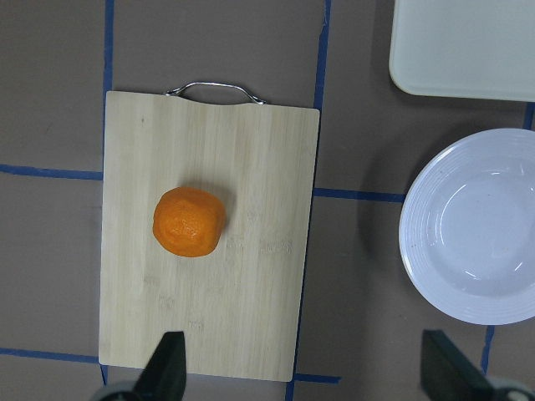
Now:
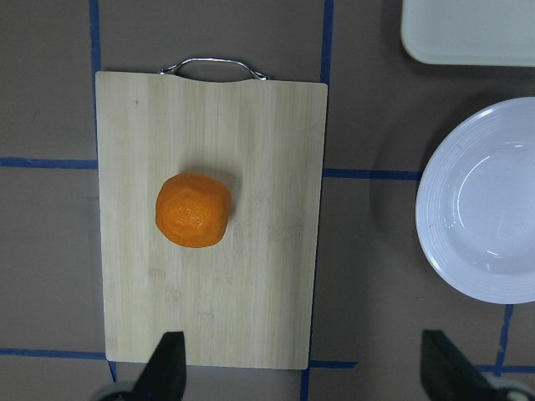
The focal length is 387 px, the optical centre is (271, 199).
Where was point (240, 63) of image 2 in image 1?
[239, 88]
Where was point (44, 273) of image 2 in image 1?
[46, 276]
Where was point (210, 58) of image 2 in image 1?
[212, 83]
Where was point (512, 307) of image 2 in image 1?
[493, 329]
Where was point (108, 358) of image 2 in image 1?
[100, 362]
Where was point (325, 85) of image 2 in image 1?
[317, 111]
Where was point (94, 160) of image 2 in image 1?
[100, 172]
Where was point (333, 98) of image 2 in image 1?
[324, 123]
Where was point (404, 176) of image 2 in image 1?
[390, 198]
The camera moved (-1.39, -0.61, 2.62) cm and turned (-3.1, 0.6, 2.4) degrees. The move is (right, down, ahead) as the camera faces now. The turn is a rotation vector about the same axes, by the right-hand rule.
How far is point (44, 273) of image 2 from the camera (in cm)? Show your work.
Same point in image 1: (46, 276)
Lens distortion: small
Without the rotation = (46, 276) rotated by (3.1, -0.6, -2.4) degrees = (46, 264)
Parallax in y = 264 - 273 = -9 px, too small to triangulate
Estimated depth ≈ 45.3 cm
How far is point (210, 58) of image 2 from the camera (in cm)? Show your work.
Same point in image 1: (212, 83)
Lens distortion: small
Without the rotation = (212, 83) rotated by (3.1, -0.6, -2.4) degrees = (201, 62)
Parallax in x = 201 - 210 = -9 px, too small to triangulate
Estimated depth ≈ 40.1 cm
